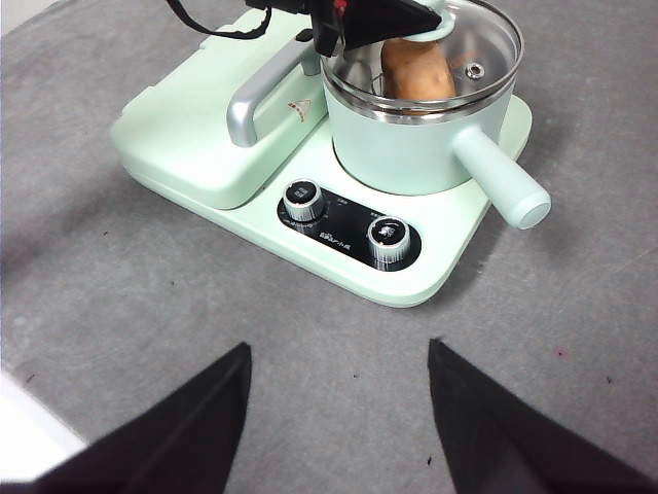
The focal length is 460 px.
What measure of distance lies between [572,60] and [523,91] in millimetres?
79

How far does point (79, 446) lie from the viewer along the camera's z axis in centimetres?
36.4

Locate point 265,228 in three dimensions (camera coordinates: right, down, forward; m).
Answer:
(-0.061, -0.014, 0.395)

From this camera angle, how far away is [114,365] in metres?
0.400

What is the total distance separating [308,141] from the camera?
448mm

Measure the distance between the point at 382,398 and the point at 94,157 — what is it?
44.1 centimetres

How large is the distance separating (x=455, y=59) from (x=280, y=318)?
0.266 m

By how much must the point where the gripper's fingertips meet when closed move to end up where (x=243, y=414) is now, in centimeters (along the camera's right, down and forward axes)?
(-2.4, 1.1, -1.1)

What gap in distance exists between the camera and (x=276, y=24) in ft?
1.696

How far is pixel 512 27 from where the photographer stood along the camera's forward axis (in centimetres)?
35.8

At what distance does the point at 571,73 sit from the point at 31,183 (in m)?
0.639

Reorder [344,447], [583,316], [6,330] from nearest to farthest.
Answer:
[344,447] → [583,316] → [6,330]

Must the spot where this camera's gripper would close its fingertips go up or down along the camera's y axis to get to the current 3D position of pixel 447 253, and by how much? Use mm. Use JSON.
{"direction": "up", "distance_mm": 23}

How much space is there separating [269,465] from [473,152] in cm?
27.1

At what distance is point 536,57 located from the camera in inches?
22.11

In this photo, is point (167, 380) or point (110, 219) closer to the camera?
point (167, 380)

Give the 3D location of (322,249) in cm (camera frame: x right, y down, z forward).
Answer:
(-1.2, 0.3, 37.6)

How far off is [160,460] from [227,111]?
1.171ft

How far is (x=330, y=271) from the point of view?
36.8 centimetres

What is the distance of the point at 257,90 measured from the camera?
39.2cm

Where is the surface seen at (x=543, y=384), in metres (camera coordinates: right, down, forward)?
(0.154, 0.104, 0.348)

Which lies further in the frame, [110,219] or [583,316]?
[110,219]

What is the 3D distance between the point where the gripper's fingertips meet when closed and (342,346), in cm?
26.7

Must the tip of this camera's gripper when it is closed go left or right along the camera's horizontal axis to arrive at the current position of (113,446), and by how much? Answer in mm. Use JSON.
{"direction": "left", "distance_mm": 37}

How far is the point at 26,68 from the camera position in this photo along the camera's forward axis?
68.6 cm

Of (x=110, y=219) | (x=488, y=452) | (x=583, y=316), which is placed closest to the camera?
(x=488, y=452)

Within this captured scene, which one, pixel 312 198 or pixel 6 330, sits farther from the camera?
pixel 6 330
